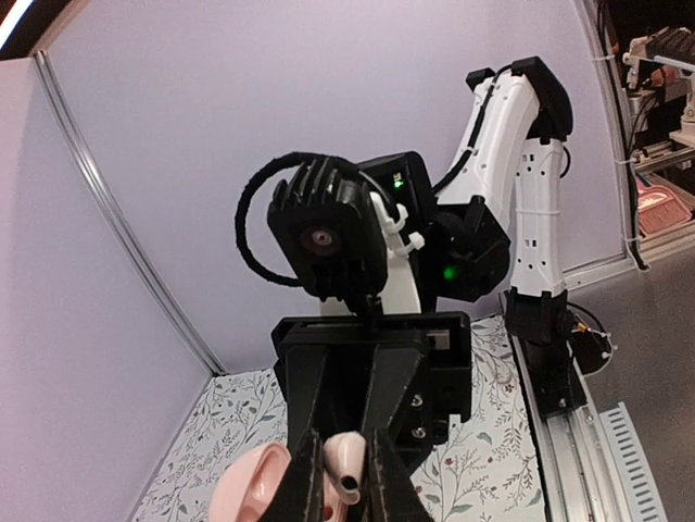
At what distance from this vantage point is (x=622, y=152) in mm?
500

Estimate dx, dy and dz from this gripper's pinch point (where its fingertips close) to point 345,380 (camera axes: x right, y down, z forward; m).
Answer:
(0.000, 0.006, 0.074)

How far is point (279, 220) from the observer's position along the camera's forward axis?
0.423ft

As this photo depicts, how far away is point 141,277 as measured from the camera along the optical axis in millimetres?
804

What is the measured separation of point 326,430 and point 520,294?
0.374 metres

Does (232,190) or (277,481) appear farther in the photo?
(232,190)

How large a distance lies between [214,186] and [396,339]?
24.79 inches

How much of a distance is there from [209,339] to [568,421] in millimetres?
815

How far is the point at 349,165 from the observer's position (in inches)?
5.12

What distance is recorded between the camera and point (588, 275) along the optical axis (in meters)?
0.605

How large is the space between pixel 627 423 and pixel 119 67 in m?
1.052

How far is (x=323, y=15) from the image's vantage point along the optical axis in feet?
1.699

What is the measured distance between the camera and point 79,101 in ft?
2.140

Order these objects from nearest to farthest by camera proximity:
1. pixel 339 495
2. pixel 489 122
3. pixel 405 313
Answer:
1. pixel 339 495
2. pixel 405 313
3. pixel 489 122

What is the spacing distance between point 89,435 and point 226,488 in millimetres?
689

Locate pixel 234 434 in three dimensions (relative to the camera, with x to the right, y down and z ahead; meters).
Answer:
(-0.217, 0.351, 0.651)

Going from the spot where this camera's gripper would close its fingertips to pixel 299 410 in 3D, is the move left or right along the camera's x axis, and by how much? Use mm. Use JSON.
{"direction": "left", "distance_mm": 19}

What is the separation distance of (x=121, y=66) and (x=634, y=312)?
41.90 inches

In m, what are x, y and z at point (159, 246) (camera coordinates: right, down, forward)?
(-0.430, -0.022, 0.789)

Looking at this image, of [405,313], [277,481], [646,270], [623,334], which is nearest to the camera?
[277,481]

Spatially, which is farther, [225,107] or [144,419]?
[144,419]

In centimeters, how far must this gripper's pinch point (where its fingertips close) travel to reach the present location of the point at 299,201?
7.8

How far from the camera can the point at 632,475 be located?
0.281m

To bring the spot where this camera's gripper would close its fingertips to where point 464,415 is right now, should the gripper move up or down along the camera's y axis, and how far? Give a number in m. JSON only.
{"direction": "down", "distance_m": 0.032}

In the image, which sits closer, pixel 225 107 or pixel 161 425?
pixel 225 107

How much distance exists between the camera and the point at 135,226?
2.550 ft

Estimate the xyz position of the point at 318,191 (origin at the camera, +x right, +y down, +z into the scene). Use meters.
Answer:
(-0.008, -0.021, 0.122)
